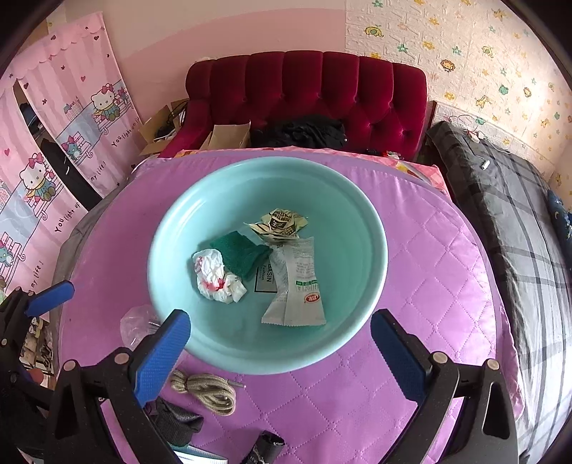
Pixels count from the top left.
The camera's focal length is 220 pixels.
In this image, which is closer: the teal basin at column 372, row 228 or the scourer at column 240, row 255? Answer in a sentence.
Measured from the camera, the closer of the teal basin at column 372, row 228 and the scourer at column 240, row 255 is the teal basin.

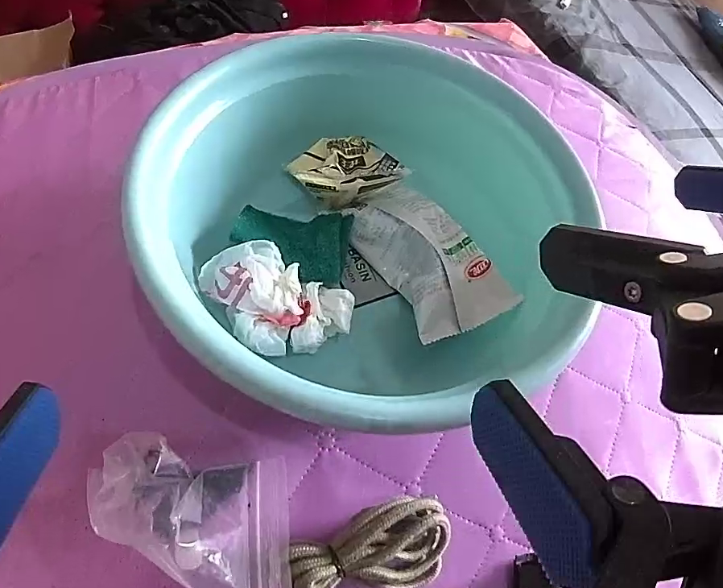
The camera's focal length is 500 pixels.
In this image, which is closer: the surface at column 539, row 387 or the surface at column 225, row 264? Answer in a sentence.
Measured from the camera, the closer of the surface at column 539, row 387 and the surface at column 225, row 264 is the surface at column 539, row 387.

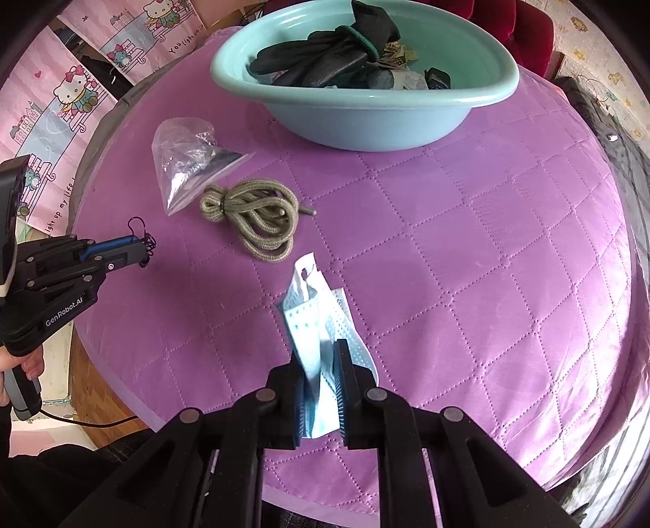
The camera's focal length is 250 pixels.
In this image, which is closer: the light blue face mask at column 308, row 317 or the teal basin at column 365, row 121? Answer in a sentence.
Measured from the camera, the closer of the light blue face mask at column 308, row 317 and the teal basin at column 365, row 121 is the light blue face mask.

